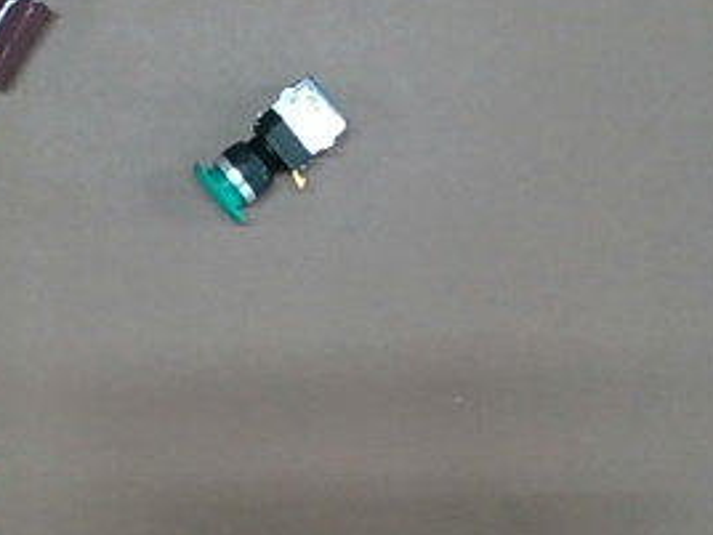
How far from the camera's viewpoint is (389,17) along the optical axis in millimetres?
546

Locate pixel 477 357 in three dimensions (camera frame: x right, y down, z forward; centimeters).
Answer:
(6.4, 4.9, 56.3)

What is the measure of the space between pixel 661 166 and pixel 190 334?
0.874ft

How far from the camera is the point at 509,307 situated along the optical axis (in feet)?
1.84

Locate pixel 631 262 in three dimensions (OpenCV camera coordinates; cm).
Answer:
(14.6, -0.2, 56.6)

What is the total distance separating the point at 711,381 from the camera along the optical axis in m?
0.57

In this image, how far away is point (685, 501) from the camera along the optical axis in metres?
0.58

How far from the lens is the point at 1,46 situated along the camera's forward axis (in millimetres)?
515

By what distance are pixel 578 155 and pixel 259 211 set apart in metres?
0.17

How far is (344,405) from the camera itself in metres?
0.56

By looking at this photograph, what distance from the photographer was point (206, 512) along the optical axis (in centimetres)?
55.8

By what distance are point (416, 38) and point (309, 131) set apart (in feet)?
0.26

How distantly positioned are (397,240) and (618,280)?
0.396ft

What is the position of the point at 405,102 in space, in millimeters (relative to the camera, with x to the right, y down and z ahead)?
(25, -87, 550)

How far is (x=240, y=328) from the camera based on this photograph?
552 millimetres

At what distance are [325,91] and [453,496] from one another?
0.23m

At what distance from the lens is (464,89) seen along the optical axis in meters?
0.55

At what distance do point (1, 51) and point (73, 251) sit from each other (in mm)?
110
